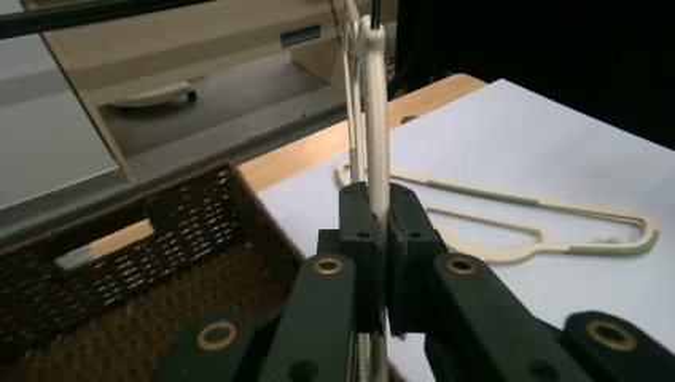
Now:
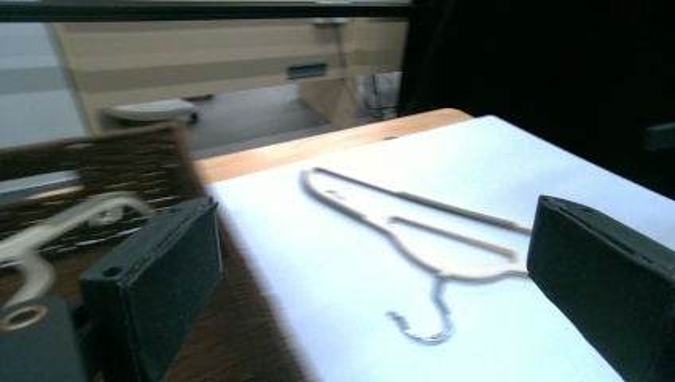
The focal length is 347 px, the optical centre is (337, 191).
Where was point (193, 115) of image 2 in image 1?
[190, 94]
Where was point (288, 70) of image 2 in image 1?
[282, 37]
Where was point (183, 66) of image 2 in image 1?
[177, 48]
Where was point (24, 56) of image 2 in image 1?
[20, 63]
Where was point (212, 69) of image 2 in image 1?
[206, 47]
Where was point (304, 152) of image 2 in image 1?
[330, 145]
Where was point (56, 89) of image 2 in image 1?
[57, 93]
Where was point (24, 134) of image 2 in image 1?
[37, 141]
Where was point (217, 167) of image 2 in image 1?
[253, 173]
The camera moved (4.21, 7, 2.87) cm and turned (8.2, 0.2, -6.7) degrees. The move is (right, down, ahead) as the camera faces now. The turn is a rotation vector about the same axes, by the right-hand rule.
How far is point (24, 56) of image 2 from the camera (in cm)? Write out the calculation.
Match in image 1: (20, 63)
Lens distortion: small
Without the rotation = (20, 63) rotated by (-8.2, -0.2, 6.7) degrees = (47, 83)
Disparity in y = 83 - 56 = 27 px
Pixels from centre = 83 - 191 = -108 px
Depth = (focal length * move down - pixels from centre * move ahead) / disparity = (347 * 7 - (-108) * 2.87) / 27 = (2429 - (-309.96)) / 27 = 2738.96 / 27 = 101.4 cm
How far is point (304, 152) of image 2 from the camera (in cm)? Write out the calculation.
Match in image 1: (330, 145)
Lens distortion: small
Without the rotation = (330, 145) rotated by (-8.2, -0.2, 6.7) degrees = (331, 194)
Disparity in y = 194 - 152 = 42 px
Pixels from centre = 194 - 191 = 3 px
Depth = (focal length * move down - pixels from centre * move ahead) / disparity = (347 * 7 - 3 * 2.87) / 42 = (2429 - 8.61) / 42 = 2420.39 / 42 = 57.6 cm
